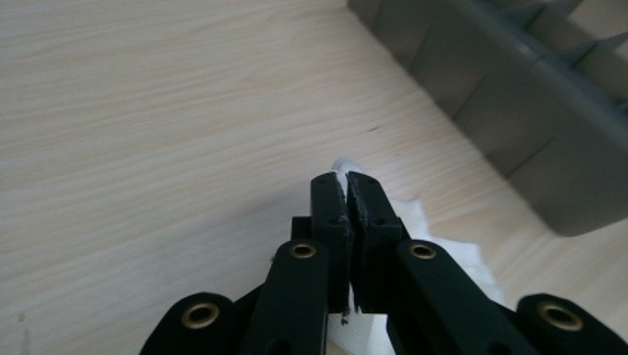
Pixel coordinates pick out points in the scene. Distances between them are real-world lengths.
distance point (351, 61) to point (286, 127): 9.8 centimeters
distance between point (31, 201) and point (522, 289): 27.5 centimeters
line length point (335, 113) to point (141, 82): 13.8 centimeters
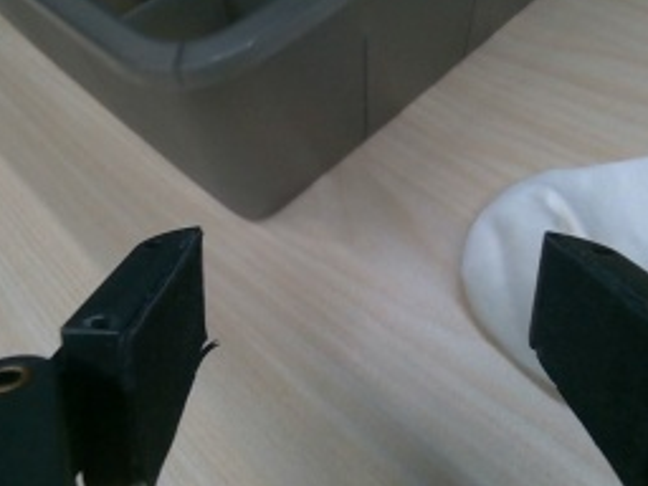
distance point (370, 89) to point (102, 218): 10.8 centimeters
distance between point (269, 39) and point (482, 284): 9.4 centimeters
line length point (441, 140) to point (312, 11): 9.1 centimeters
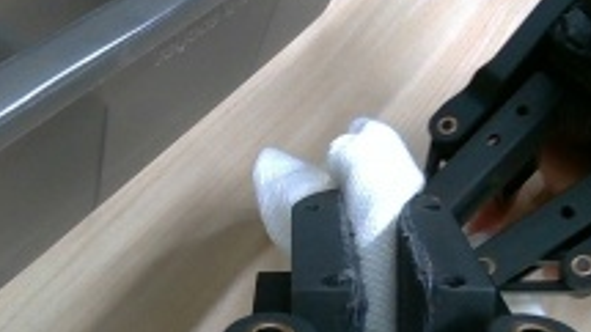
distance point (556, 12) to point (130, 316): 13.8 centimeters
distance between point (53, 251) and point (336, 50): 13.8 centimeters
line length point (540, 138) to point (388, 231): 8.5 centimeters
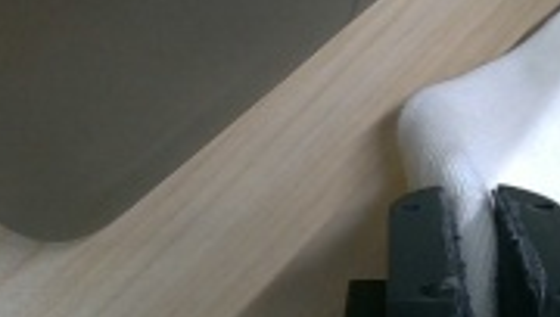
distance point (493, 194) to point (222, 303): 4.8 centimeters
distance between point (514, 23) and point (446, 203): 6.8 centimeters
line length point (126, 250) to point (26, 51): 5.4 centimeters
